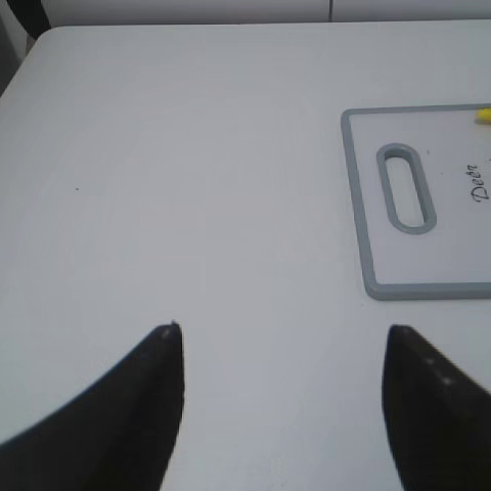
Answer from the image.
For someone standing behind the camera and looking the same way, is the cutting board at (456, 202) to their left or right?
Right

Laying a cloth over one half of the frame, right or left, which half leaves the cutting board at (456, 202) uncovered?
Left

